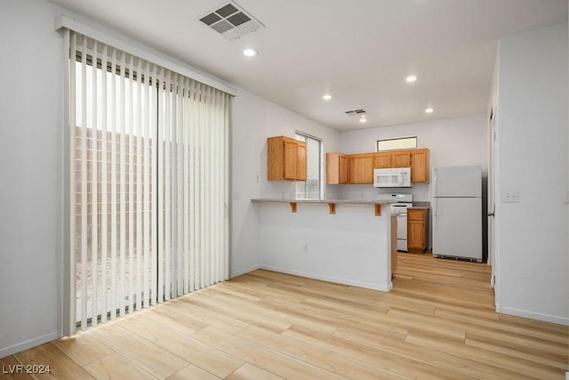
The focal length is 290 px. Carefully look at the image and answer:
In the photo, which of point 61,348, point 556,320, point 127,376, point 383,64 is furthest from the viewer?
point 383,64

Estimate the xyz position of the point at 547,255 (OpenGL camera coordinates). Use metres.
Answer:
(2.38, -0.60, -2.65)

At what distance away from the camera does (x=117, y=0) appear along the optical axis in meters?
2.34

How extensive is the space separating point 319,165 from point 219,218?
11.6ft

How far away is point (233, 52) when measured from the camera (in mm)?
3229

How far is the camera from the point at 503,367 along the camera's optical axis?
1958 millimetres

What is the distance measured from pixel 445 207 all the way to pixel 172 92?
488 centimetres

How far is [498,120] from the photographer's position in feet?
9.48

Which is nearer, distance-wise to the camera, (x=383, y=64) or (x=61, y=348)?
(x=61, y=348)

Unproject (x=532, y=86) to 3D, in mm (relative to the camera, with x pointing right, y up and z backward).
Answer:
(2312, 960, -2725)

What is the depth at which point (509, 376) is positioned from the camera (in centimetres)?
185

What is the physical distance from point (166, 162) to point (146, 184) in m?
0.34

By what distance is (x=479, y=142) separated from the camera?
19.0 feet

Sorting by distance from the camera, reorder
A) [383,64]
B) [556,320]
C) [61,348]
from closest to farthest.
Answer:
1. [61,348]
2. [556,320]
3. [383,64]

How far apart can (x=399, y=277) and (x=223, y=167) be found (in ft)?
9.42

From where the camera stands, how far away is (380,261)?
3.56 metres

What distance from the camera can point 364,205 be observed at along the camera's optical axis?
3.66m

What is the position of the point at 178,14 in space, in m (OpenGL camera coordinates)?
(-0.92, 1.51, -2.52)

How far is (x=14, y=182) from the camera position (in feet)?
7.08

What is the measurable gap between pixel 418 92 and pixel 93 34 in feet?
13.7

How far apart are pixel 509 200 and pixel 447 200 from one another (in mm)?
2645

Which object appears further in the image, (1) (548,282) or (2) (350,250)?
(2) (350,250)

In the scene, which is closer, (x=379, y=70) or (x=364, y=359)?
(x=364, y=359)
